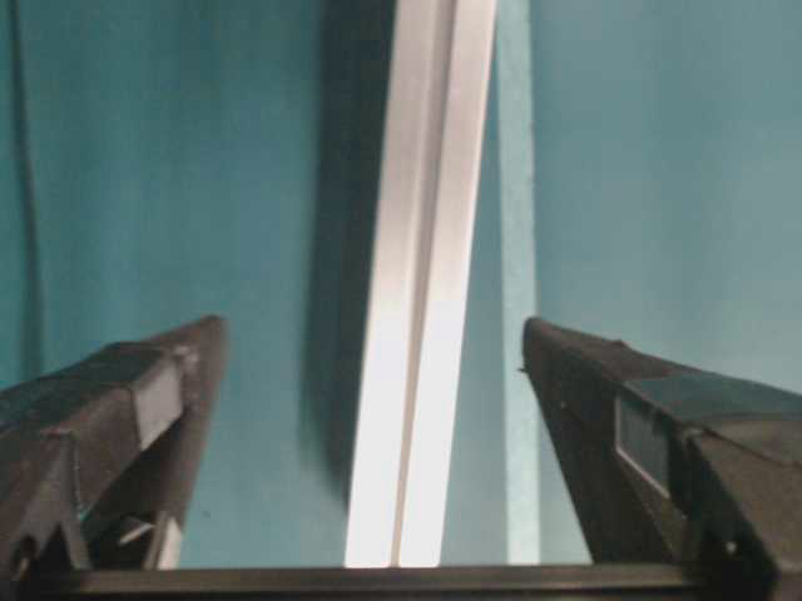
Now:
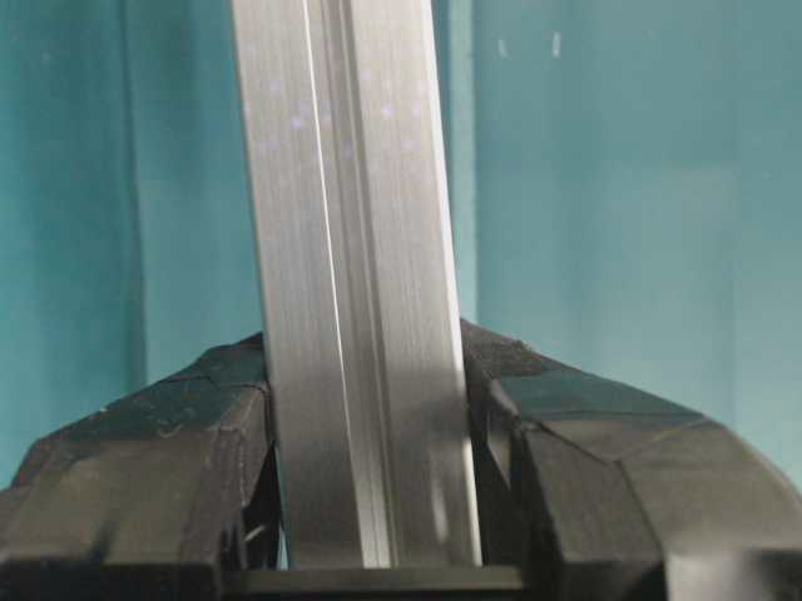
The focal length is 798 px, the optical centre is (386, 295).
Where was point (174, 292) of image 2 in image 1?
[89, 277]
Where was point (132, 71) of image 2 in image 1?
out of view
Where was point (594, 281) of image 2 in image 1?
[731, 265]
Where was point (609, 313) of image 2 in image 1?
[753, 315]
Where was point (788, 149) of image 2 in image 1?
out of view
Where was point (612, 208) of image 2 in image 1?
[761, 152]
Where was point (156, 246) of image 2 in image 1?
[60, 207]
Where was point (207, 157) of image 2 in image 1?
[137, 70]
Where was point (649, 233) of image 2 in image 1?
out of view
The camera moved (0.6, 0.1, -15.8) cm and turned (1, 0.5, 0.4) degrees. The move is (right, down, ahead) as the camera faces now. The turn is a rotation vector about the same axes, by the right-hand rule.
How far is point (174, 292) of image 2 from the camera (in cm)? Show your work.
Match in image 1: (89, 277)
Lens distortion: small
Corrected for the turn = (89, 277) rotated by (-1, -0.5, -0.4) degrees = (81, 293)
Shift in x = 81 - 174 = -93 px
Pixels from centre = 81 - 386 = -305 px
Depth = (focal length * move right - pixels from centre * move ahead) / shift = (798 * 0.6 - (-305) * (-15.8)) / (-93) = (478.8 - 4819) / (-93) = -4340.2 / (-93) = 46.7 cm
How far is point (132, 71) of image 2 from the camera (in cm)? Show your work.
Match in image 1: out of view, so can't triangulate
Depth by eye: about 45.0 cm
